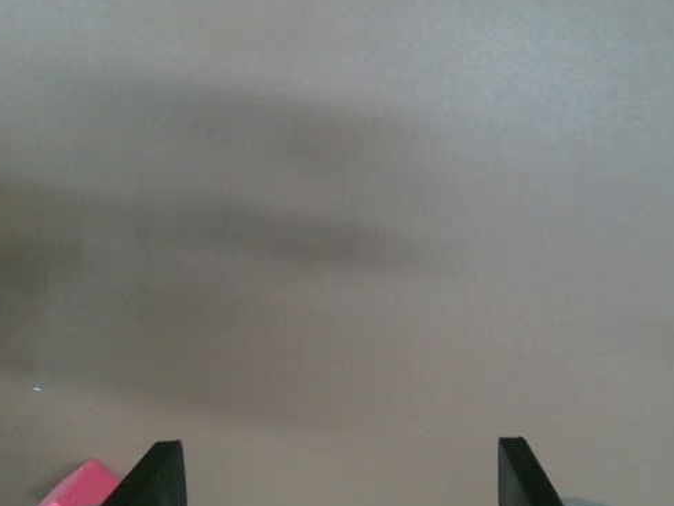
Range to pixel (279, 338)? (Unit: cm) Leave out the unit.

48.0

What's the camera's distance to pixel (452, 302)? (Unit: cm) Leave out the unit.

44.6

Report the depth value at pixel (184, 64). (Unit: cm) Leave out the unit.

42.3

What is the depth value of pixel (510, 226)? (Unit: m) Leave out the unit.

0.421

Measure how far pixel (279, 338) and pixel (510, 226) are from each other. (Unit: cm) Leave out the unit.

22.2

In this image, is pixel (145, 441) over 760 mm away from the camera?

No

